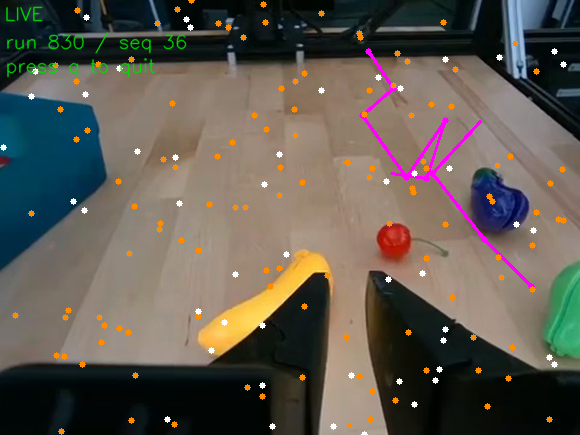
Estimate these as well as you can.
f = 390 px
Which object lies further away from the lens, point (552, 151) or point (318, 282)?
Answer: Point (552, 151).
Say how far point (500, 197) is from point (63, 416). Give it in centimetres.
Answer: 31.4 centimetres.
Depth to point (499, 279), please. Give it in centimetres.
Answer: 26.8 centimetres.
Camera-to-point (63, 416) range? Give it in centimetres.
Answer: 3.7 centimetres.
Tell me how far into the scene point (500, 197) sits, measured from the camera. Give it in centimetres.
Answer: 29.0 centimetres.
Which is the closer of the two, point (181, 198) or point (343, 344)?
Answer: Point (343, 344).
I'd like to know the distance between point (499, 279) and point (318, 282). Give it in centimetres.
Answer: 22.5 centimetres.
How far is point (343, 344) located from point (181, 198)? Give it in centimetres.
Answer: 19.9 centimetres.
